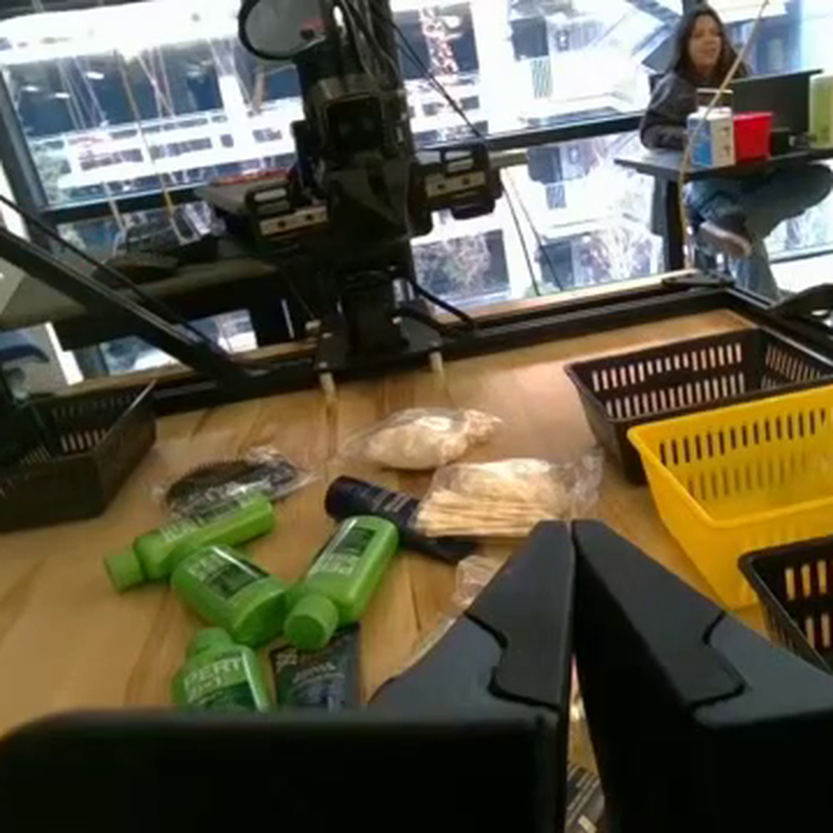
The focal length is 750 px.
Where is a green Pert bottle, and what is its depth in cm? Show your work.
Position in the image: (223, 683)
Opposite edges: (182, 667), (265, 671)
Size in pixels = sqrt((265 - 182)^2 + (671 - 667)^2) = 83 px
True size ≈ 3.6 cm
Distance = focal length * true size / size in pixels = 750 * 3.6 / 83 = 32.5 cm
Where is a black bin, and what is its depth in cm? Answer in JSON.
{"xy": [42, 473], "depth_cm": 51.2}
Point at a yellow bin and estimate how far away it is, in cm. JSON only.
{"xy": [824, 461], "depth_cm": 43.8}
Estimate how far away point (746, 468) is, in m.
0.43
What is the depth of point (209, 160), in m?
3.39
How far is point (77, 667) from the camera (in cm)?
37.5
